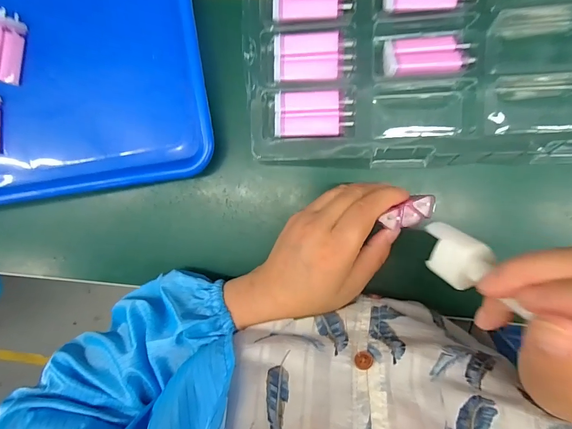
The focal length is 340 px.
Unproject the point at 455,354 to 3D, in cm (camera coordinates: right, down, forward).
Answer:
(11.2, 9.3, 22.9)

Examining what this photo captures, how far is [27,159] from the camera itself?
14.04 inches

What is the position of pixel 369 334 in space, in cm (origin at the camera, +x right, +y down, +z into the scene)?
(6.2, 8.9, 25.3)

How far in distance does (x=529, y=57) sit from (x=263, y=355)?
34.5 centimetres

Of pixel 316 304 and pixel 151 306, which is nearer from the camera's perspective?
pixel 316 304

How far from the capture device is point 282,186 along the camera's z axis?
33.1cm

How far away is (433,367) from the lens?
223mm

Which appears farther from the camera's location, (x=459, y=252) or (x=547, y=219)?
(x=547, y=219)

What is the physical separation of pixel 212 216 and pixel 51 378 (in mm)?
199

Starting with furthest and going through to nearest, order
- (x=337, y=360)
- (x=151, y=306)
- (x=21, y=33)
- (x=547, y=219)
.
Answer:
(x=547, y=219), (x=21, y=33), (x=151, y=306), (x=337, y=360)

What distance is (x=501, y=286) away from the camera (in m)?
0.17

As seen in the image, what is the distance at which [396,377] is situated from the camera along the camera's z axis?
22.0 cm

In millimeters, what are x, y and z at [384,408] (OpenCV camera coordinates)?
(60, 119, 208)

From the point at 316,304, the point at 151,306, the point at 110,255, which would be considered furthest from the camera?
the point at 110,255

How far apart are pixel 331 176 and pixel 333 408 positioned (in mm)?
196

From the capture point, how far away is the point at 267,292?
28.0 centimetres

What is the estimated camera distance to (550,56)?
0.31 m

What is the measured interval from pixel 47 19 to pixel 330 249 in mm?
391

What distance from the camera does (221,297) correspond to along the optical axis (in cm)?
29.4

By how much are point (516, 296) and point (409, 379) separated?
0.09m

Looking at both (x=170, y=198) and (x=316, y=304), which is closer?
(x=316, y=304)

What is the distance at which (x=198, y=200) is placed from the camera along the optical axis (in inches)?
13.54

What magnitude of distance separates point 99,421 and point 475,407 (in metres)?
0.27
